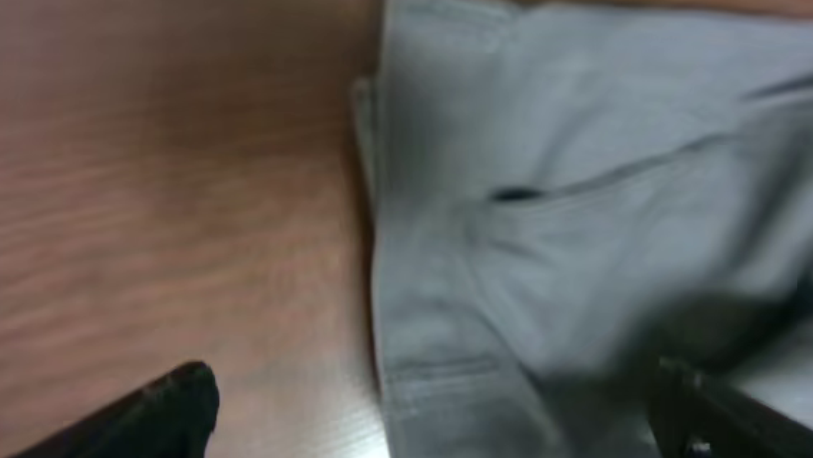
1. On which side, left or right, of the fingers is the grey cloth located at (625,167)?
right
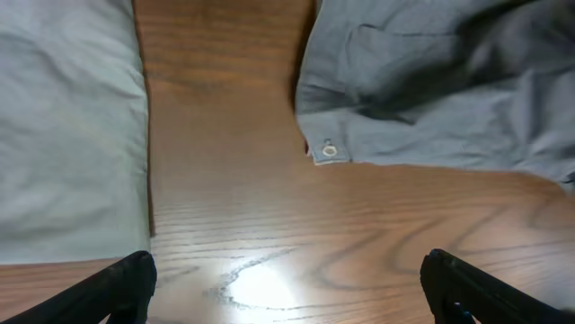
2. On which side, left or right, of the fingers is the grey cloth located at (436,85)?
right
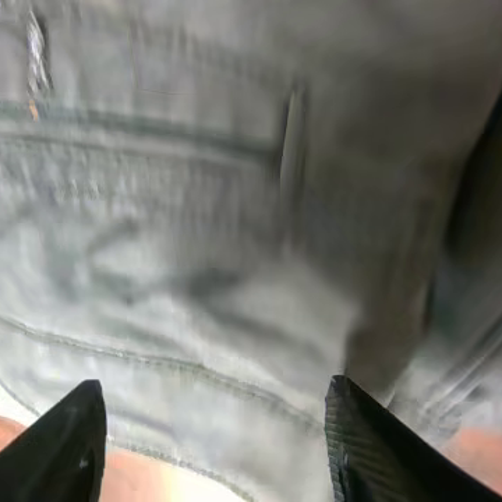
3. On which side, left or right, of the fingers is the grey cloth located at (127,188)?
left
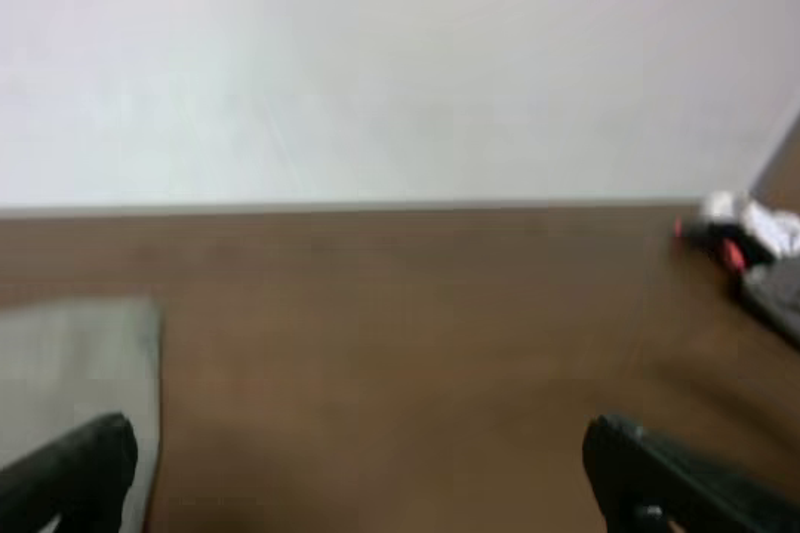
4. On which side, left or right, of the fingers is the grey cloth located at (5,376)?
left
